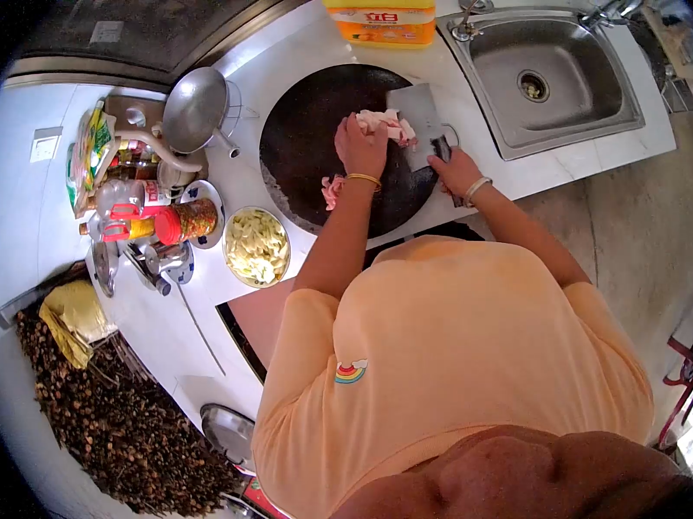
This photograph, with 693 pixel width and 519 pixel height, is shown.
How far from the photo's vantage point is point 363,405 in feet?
0.601

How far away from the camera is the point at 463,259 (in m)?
0.270

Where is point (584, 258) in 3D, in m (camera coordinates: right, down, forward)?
(1.382, -0.011, 1.086)

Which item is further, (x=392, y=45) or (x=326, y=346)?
(x=392, y=45)

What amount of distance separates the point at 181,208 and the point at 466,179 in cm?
62.4

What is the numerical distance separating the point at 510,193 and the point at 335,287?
0.410m

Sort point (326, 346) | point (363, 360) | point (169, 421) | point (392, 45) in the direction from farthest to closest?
point (169, 421) > point (392, 45) > point (326, 346) > point (363, 360)

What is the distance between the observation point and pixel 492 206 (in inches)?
14.66

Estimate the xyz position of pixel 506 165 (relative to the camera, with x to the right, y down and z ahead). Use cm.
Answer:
(32.5, -19.7, 45.1)

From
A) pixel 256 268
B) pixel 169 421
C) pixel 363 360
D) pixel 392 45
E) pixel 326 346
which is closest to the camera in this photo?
pixel 363 360

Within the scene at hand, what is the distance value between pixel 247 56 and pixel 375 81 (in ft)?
1.183

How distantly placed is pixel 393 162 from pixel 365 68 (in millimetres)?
219

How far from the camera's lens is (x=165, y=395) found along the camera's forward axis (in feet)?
5.889

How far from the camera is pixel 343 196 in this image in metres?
0.430

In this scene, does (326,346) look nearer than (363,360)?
No

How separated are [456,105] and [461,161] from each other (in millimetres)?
148

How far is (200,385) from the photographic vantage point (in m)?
0.948

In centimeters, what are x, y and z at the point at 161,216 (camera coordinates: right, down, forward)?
(-44.3, -10.2, 51.3)

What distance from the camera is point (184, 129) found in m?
0.509

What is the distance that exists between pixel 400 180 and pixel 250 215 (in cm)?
35.2

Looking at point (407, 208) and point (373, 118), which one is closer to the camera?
point (373, 118)

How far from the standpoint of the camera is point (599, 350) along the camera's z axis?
0.145 metres

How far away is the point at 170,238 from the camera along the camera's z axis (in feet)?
1.730
